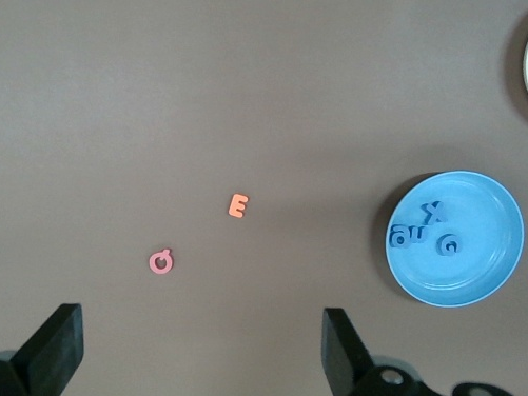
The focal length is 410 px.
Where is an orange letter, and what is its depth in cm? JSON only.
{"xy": [236, 211], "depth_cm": 58.2}
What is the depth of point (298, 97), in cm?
57.1
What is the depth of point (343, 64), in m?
0.567
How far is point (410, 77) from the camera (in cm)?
57.0
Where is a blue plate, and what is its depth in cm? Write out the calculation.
Position in the image: (455, 232)
Edges: (404, 289), (505, 189)
Size in pixels = √((505 - 404)² + (289 - 189)²) = 142 px
Actual size ≈ 19.9 cm
Distance = focal length · actual size / size in pixels = 410 · 19.9 / 142 = 57.5 cm
